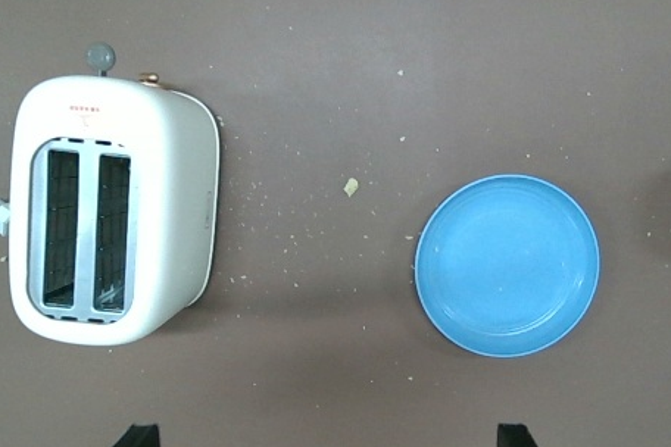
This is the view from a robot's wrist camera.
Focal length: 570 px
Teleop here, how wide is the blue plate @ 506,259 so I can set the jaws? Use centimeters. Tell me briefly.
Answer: 19.4 cm or so.
